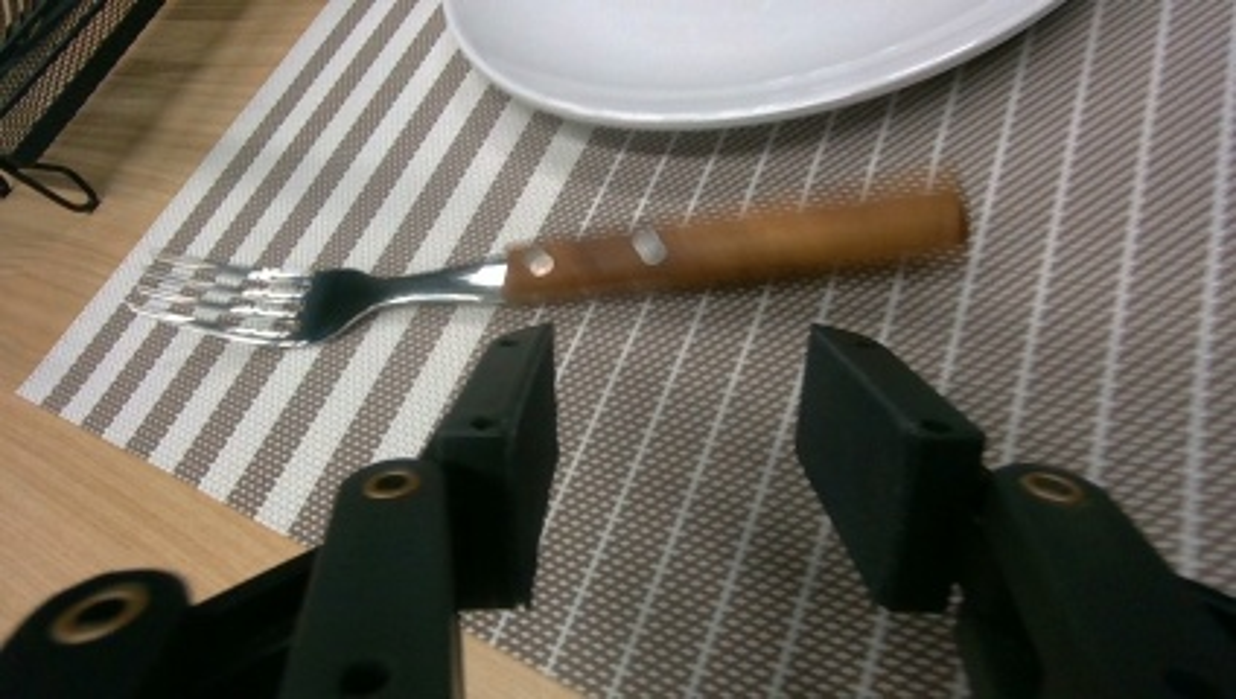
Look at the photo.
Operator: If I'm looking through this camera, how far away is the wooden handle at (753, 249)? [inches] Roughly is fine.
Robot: About 5 inches
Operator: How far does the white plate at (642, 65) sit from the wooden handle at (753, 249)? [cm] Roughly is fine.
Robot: About 7 centimetres
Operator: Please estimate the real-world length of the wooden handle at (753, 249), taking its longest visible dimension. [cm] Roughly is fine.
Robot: About 10 centimetres
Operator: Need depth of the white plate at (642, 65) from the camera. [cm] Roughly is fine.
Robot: About 17 centimetres
